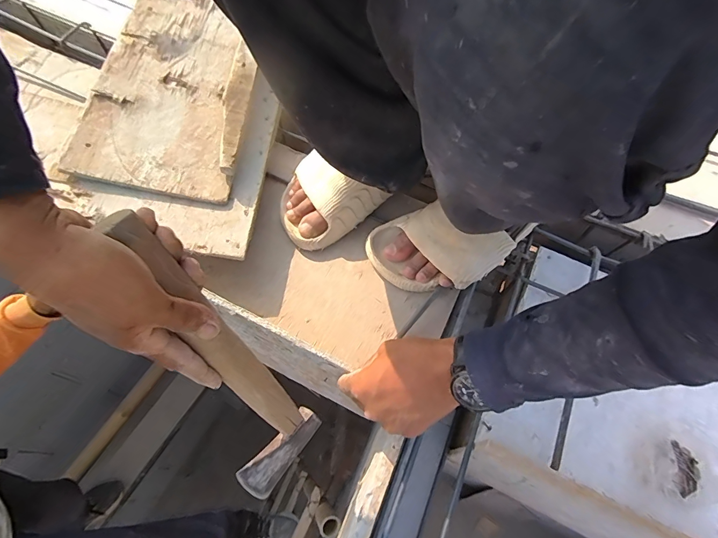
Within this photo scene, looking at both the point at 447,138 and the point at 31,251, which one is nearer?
the point at 447,138

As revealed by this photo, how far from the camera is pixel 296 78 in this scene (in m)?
0.356

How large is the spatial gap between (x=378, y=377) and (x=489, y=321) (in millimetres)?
313

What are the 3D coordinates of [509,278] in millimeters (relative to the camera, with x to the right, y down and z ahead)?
(242, 15, 621)

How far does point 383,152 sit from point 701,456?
50.2 cm

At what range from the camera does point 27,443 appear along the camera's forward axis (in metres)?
1.523

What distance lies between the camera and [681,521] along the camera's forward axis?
1.356 feet

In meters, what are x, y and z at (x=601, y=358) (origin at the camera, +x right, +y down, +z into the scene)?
(0.163, 0.060, 0.258)

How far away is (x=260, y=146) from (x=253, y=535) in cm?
138.3

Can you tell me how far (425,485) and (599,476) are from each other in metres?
0.198

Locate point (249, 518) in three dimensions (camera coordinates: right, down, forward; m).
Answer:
(-0.385, 0.881, 1.353)

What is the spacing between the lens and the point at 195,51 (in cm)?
57.7

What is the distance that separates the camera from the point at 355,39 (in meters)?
0.322

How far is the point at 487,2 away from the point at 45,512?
1935mm

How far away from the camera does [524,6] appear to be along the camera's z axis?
0.114 metres

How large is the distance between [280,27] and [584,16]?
0.268 metres

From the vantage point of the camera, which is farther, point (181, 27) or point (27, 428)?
point (27, 428)

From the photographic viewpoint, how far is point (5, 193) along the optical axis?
0.208 meters

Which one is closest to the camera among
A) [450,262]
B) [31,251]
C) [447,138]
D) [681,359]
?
[447,138]

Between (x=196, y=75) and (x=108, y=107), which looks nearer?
(x=108, y=107)

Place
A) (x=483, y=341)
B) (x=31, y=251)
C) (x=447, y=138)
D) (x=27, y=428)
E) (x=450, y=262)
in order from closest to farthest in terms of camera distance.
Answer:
1. (x=447, y=138)
2. (x=31, y=251)
3. (x=483, y=341)
4. (x=450, y=262)
5. (x=27, y=428)

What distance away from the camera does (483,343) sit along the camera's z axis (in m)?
0.308

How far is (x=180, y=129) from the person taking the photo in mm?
524
